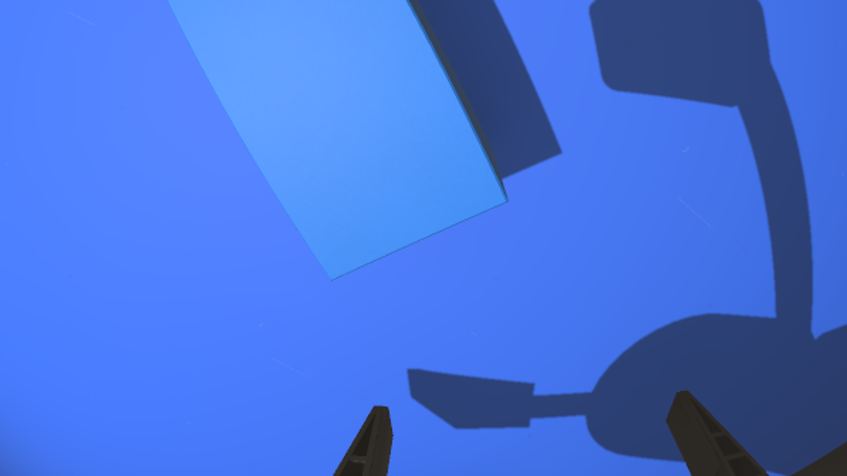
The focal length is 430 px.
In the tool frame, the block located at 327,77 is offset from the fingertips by 5.0 cm left, 10.7 cm up and 2.7 cm back.
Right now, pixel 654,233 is 7.3 cm from the gripper tips.
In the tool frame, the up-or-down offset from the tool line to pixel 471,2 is 12.6 cm up.
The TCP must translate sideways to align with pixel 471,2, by 2.4 cm left.
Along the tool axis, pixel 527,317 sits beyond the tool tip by 2.1 cm.
